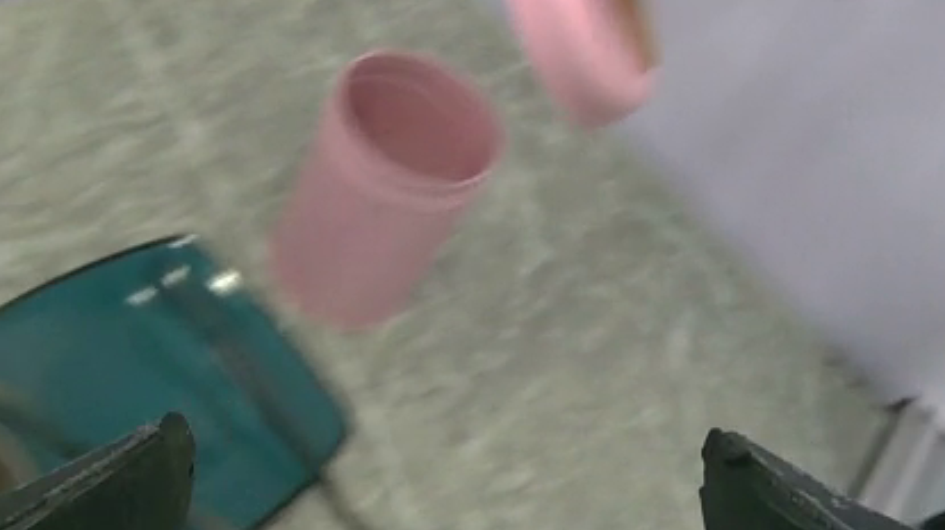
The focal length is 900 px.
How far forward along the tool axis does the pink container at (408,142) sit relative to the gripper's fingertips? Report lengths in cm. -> 37.4 cm
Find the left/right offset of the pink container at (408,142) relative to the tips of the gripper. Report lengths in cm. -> left: 4.4 cm
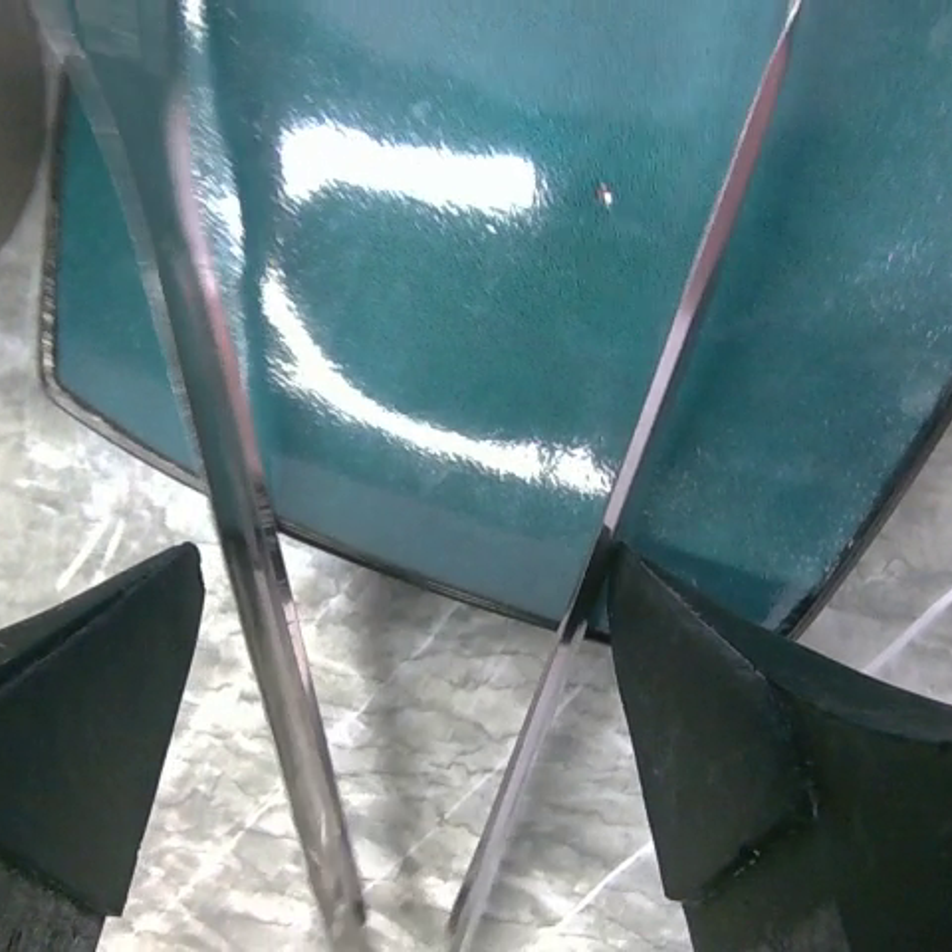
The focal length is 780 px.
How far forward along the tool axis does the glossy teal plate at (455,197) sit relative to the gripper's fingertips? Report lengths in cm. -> 6.0 cm
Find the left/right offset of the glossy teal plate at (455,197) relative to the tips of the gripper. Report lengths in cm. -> right: 1.0 cm
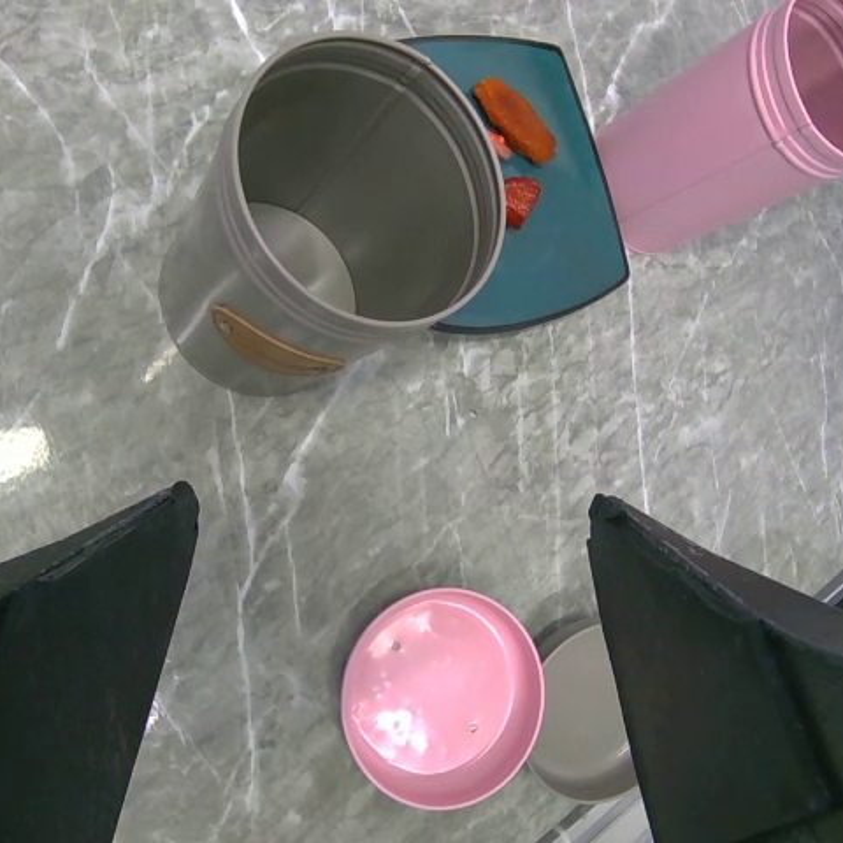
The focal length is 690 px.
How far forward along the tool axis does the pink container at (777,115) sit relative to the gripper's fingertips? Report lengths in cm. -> 30.4 cm
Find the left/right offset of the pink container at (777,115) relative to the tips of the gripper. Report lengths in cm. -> right: 20.6 cm
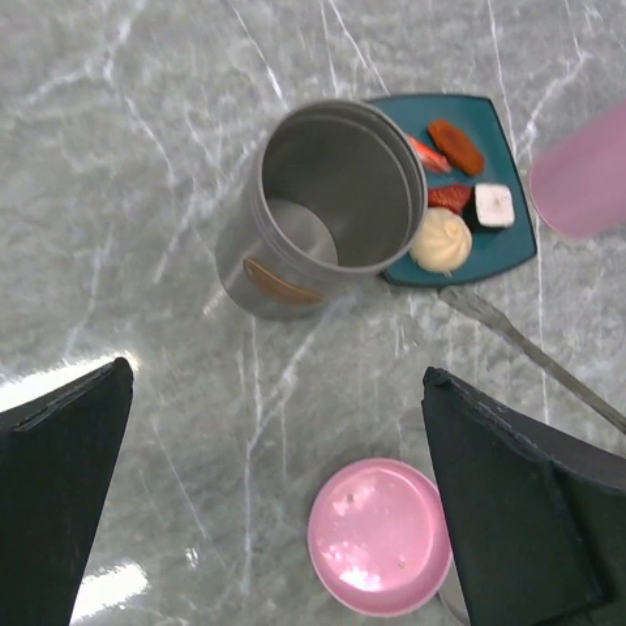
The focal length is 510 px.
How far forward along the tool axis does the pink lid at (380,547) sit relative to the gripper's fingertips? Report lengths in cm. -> 3.5 cm
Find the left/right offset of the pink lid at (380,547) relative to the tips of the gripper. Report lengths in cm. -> right: 7.2 cm
